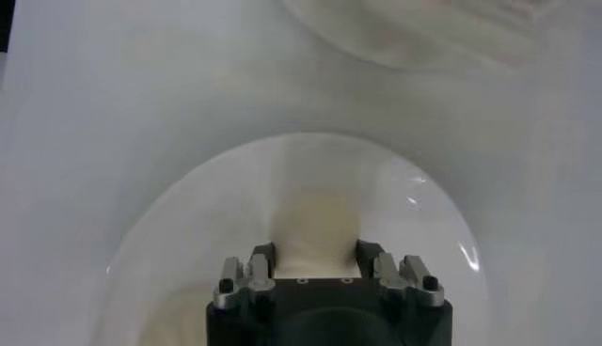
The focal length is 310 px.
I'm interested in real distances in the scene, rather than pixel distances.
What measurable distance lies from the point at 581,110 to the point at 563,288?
0.182 meters

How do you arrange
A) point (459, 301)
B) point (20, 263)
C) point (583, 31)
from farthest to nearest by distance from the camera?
point (583, 31) → point (459, 301) → point (20, 263)

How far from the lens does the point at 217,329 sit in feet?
0.451

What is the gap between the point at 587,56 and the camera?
31.1cm

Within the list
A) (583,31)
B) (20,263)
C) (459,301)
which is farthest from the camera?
(583,31)

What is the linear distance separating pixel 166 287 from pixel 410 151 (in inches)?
8.88

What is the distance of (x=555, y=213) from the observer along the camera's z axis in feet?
1.014

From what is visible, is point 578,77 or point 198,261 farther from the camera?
point 578,77

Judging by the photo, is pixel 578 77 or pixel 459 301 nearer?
pixel 459 301

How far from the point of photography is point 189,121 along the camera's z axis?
235 millimetres

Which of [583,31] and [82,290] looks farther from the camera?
[583,31]

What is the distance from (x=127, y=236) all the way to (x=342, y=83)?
0.655 ft

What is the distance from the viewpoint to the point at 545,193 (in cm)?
30.6

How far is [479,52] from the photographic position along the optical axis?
286 millimetres

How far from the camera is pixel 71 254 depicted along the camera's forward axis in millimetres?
221

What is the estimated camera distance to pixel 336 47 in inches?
10.12

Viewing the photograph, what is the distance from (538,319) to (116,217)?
1.316 feet

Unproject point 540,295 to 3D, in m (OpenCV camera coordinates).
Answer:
(0.239, 0.118, 0.309)

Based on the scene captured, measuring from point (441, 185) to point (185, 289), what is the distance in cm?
23.2

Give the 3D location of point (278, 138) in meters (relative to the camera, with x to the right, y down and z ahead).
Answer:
(-0.018, -0.029, 0.223)

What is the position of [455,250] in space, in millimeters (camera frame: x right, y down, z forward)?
(133, 62, 268)

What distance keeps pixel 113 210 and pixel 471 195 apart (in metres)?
0.304

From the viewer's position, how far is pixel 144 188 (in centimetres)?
23.0
